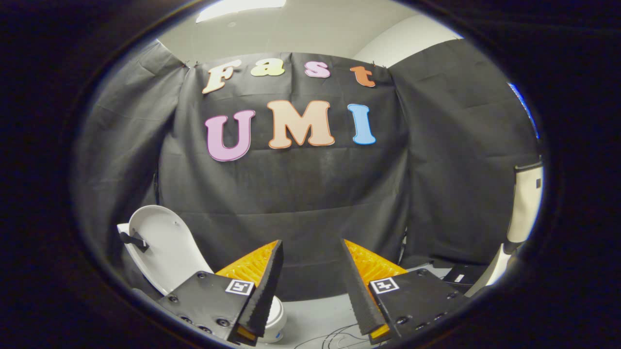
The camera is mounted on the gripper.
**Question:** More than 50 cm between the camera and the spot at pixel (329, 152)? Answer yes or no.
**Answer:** Yes.

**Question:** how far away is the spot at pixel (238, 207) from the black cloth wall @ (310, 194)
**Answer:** Somewhere around 36.0 cm.

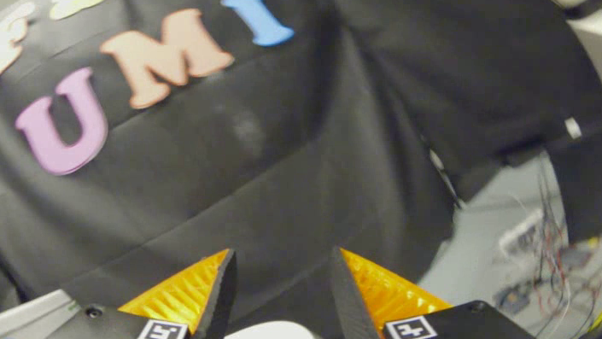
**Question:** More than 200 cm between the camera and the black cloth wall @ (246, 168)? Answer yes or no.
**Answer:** No.

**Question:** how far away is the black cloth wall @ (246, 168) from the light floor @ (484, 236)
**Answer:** Somewhere around 74.9 cm.

